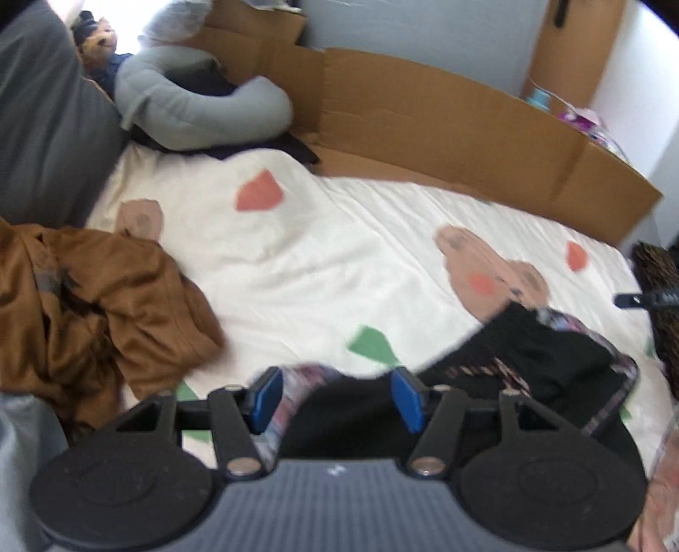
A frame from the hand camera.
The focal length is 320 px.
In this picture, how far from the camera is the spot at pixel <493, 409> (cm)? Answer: around 8.3 cm
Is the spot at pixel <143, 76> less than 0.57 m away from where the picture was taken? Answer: yes
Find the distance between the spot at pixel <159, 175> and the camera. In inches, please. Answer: around 14.4 in
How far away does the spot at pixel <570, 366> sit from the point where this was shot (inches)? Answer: around 11.3 in
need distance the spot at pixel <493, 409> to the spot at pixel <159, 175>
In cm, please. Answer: around 45.7 cm
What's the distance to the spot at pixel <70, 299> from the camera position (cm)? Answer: around 22.5 cm
